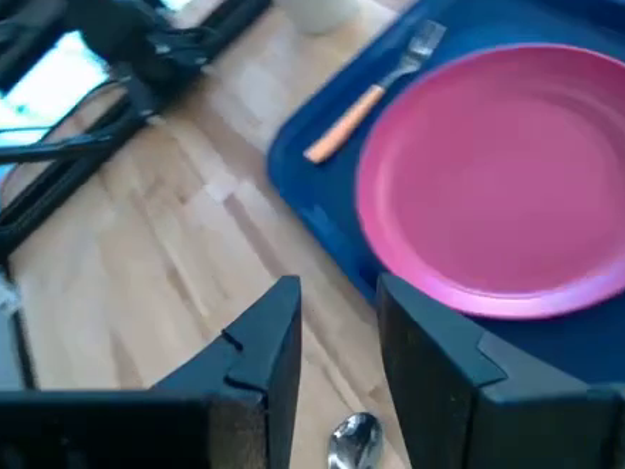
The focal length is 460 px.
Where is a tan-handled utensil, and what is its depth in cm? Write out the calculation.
Position in the image: (431, 30)
Opposite edges: (313, 162), (441, 24)
Apparent size = √((441 − 313)² + (162 − 24)²) = 188 px
Actual size ≈ 21.2 cm
Depth = focal length × actual size / apparent size = 460 × 21.2 / 188 = 51.9 cm
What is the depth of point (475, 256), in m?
0.384
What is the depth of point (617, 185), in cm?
35.7
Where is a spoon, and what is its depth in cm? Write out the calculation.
Position in the image: (355, 439)
Opposite edges: (330, 440), (381, 440)
Apparent size = 381 − 330 = 51 px
Actual size ≈ 4.2 cm
Depth = focal length × actual size / apparent size = 460 × 4.2 / 51 = 37.9 cm
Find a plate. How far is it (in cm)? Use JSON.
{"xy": [529, 164], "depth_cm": 39.7}
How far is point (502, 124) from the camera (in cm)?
42.3
